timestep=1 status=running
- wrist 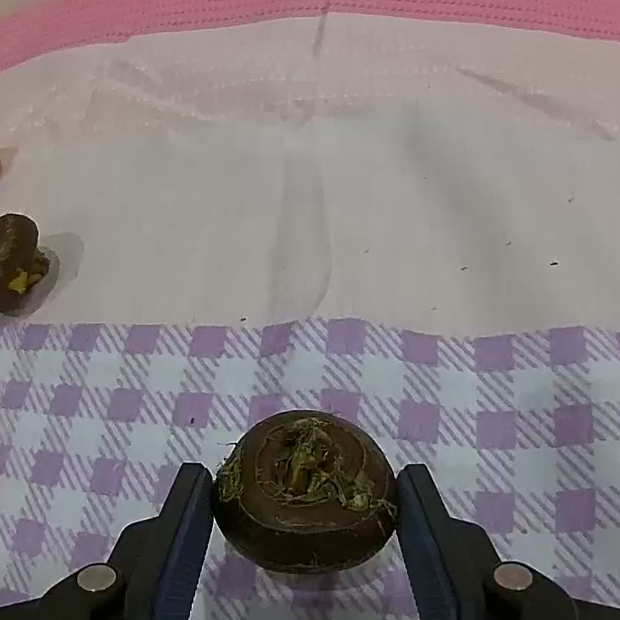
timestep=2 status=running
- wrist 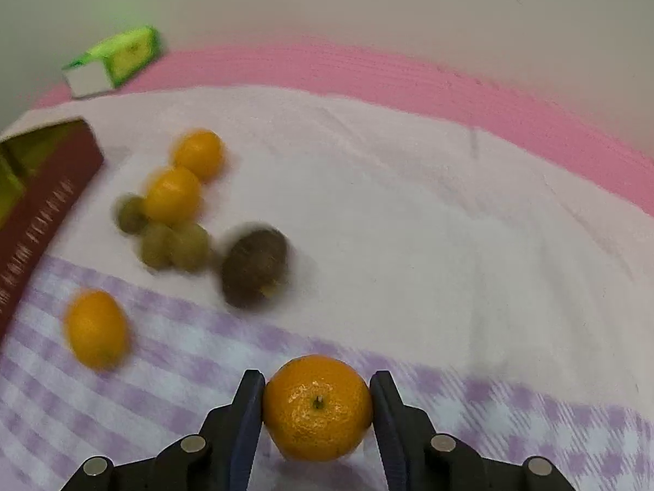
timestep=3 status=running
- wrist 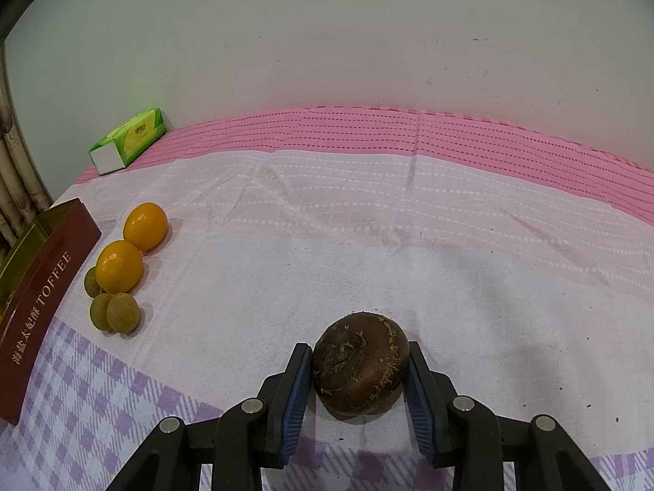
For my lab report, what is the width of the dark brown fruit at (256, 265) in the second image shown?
around 4.0 cm
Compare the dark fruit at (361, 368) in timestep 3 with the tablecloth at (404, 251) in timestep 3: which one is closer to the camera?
the dark fruit
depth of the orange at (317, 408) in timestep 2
around 9.8 cm
